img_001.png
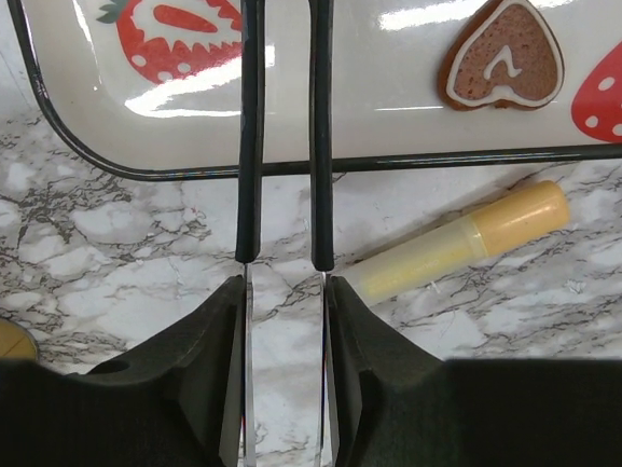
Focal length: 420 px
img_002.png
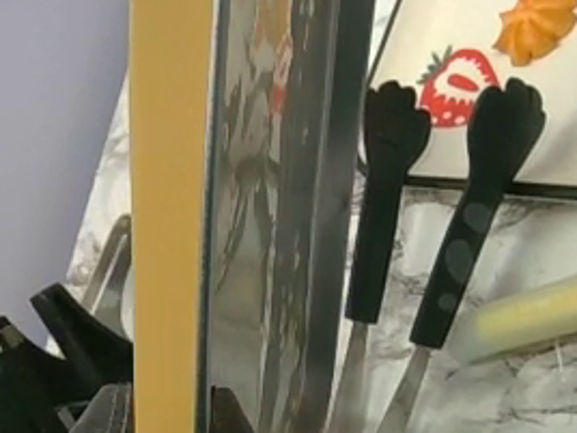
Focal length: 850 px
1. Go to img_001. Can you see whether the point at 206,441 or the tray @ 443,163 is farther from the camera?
The tray @ 443,163.
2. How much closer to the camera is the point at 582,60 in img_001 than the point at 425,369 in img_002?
0.240 m.
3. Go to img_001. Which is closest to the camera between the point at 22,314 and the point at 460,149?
The point at 460,149.
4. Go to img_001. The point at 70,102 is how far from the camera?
0.174 m.
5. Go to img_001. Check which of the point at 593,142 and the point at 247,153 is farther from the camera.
The point at 593,142.
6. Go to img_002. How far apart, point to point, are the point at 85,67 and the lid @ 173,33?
0.818 m.
